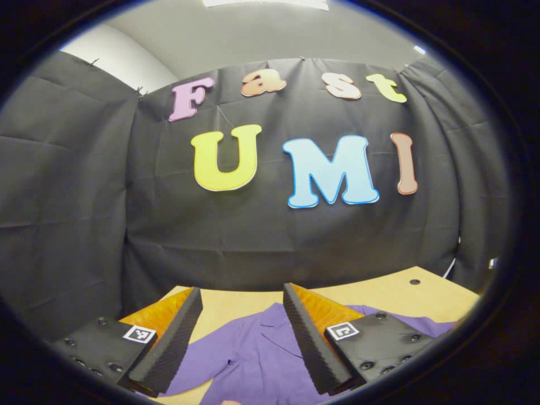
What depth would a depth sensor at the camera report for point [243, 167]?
781 mm
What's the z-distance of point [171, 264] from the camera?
782 mm
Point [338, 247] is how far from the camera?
704 mm
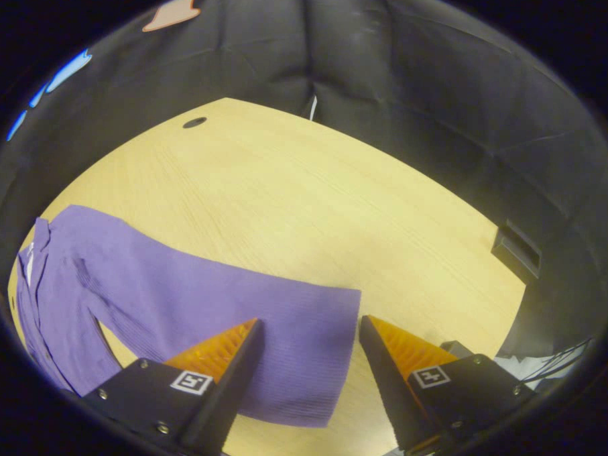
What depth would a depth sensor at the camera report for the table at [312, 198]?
220 mm
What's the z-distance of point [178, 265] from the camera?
167 mm
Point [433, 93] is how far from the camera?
318 mm
